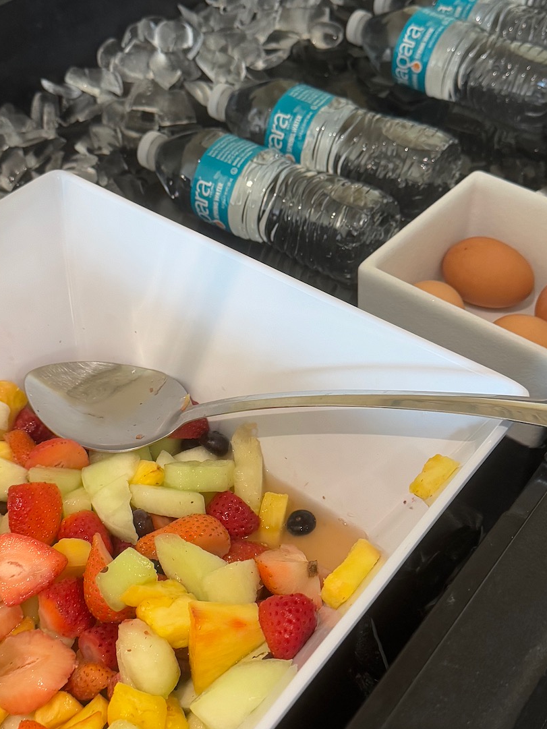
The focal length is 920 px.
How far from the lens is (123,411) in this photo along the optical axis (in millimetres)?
742

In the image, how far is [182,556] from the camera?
2.04 ft

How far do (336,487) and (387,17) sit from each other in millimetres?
712

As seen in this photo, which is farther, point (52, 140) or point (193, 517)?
point (52, 140)

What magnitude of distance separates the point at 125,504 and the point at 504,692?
310mm

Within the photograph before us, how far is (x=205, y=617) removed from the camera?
57cm

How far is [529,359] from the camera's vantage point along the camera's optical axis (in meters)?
0.73

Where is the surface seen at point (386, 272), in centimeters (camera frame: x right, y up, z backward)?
(10, 8, -82)

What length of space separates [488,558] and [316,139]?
560mm

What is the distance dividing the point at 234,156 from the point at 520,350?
37 cm

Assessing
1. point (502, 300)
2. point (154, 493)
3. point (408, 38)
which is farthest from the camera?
point (408, 38)

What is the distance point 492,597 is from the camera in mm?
539

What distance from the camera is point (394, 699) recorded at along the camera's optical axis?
1.76 ft

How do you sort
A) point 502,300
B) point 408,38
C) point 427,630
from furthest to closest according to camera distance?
1. point 408,38
2. point 502,300
3. point 427,630

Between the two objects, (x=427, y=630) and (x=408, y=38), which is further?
(x=408, y=38)

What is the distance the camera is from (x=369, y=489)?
2.29 ft

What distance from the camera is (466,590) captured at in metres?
0.59

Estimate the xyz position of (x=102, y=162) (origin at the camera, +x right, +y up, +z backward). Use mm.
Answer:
(-191, 226, -1022)

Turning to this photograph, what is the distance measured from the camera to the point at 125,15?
1.12m

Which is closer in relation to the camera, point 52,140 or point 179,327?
point 179,327

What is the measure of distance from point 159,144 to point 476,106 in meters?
0.39

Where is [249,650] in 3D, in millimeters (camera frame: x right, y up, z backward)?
(-15, -180, -577)

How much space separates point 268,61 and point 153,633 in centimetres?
79
